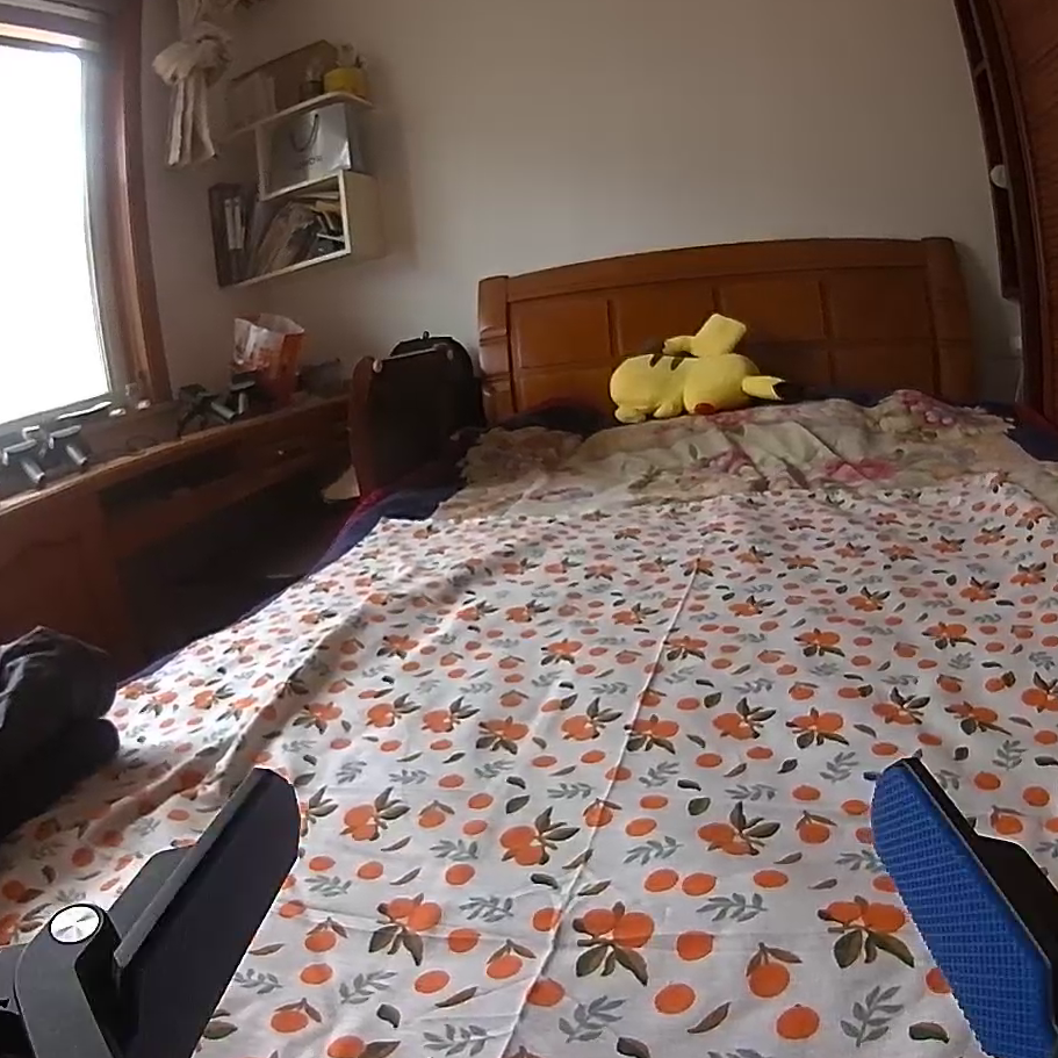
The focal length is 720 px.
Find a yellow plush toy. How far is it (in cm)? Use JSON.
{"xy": [700, 374], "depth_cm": 183.4}
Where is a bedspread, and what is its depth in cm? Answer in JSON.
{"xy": [590, 998], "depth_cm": 32.6}
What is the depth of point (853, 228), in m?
1.87
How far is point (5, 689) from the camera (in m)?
0.54
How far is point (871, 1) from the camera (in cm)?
157.6
